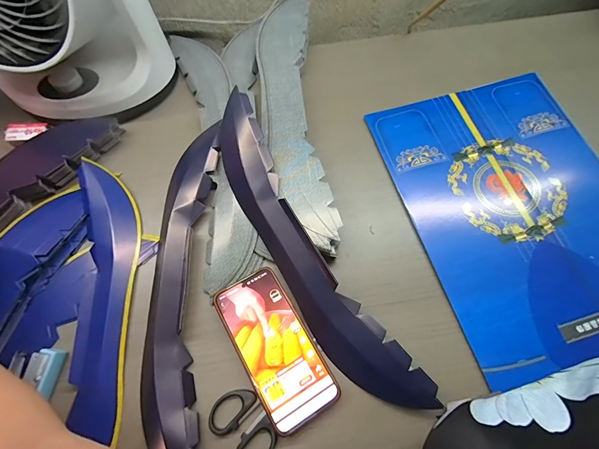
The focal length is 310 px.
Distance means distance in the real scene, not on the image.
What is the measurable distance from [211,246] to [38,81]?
1.071 ft

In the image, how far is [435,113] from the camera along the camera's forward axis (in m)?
0.455

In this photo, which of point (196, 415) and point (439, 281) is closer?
point (196, 415)

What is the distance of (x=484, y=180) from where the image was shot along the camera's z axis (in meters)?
0.414

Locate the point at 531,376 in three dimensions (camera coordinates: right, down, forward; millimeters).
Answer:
(246, 162, 325)

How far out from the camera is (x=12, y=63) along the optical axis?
1.155ft

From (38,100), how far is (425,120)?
543 mm

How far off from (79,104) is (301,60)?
0.321 meters

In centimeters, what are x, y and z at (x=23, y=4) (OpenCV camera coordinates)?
(-28.4, -22.6, 31.5)

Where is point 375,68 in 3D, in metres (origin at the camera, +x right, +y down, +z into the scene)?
(0.123, -0.253, 0.496)

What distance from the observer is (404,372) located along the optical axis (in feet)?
1.041

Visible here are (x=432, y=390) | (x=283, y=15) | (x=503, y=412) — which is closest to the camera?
(x=503, y=412)

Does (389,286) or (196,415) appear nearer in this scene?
(196,415)

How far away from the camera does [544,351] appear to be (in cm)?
33.6

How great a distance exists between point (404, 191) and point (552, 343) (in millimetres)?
235

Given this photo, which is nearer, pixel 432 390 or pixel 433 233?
pixel 432 390

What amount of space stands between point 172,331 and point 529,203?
0.470 m

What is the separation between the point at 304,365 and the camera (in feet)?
1.071

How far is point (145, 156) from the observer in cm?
43.3

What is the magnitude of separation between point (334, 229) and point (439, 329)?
16.6cm

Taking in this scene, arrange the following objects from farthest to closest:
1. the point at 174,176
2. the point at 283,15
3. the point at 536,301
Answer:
the point at 283,15 → the point at 174,176 → the point at 536,301

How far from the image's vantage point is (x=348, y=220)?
0.399 meters

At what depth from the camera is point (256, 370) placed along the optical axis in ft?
1.056
